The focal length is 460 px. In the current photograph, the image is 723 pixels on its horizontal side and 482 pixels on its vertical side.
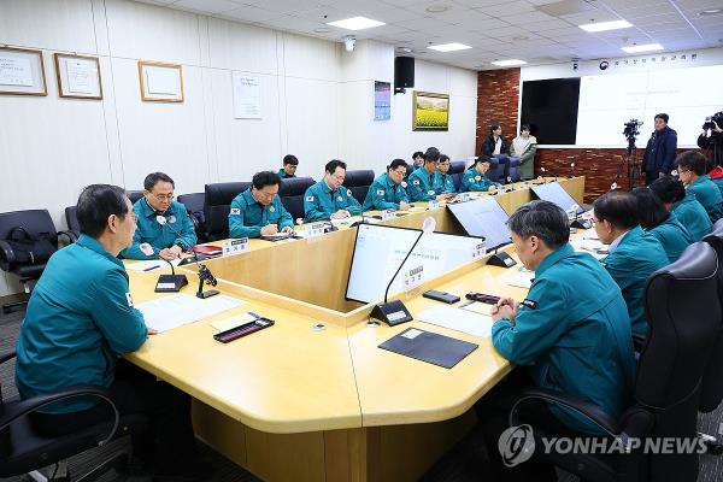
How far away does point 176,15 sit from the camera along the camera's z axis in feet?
15.6

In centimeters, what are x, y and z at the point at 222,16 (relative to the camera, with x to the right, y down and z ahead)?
(-152, -246, 505)

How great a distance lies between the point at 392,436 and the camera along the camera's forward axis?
5.30 feet

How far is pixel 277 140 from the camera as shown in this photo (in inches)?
235

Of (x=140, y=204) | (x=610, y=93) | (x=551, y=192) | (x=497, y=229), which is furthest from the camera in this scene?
(x=610, y=93)

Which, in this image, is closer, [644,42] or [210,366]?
[210,366]

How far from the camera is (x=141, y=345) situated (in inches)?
59.2

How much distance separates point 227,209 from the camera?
3.79 metres

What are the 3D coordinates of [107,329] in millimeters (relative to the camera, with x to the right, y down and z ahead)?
(-779, 272, 1420)

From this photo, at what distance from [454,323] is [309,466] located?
0.72 meters

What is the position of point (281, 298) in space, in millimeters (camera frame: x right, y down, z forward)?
(-324, 231, 1867)

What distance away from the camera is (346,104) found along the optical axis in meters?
6.75

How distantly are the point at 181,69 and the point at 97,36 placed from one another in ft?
2.74

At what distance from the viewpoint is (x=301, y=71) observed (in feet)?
20.2

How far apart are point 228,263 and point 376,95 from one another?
16.0 ft

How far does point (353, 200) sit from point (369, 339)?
3.07 meters

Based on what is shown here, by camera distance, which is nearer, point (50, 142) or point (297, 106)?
point (50, 142)

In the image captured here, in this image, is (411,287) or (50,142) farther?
(50,142)

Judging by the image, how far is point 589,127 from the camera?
8.93 m

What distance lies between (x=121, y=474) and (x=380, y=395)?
4.36ft

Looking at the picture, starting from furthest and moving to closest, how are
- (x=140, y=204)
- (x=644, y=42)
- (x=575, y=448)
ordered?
(x=644, y=42) → (x=140, y=204) → (x=575, y=448)

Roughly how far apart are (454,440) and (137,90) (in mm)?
4310

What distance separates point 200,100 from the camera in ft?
16.7
